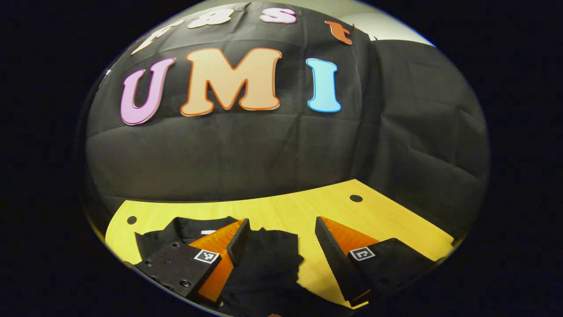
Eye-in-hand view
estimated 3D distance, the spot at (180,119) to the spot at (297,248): 54cm.
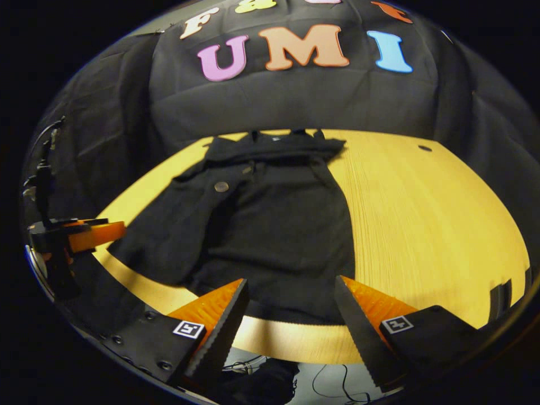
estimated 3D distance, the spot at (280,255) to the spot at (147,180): 52cm.
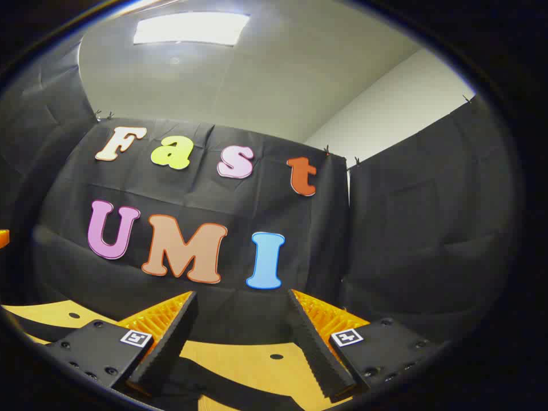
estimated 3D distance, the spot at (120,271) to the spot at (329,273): 106cm.
